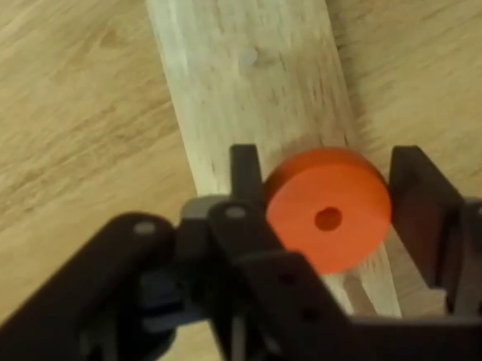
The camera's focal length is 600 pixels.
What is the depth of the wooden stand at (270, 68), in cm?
17.4
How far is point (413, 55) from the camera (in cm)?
19.9
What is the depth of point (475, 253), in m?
0.107
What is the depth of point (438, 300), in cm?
20.7
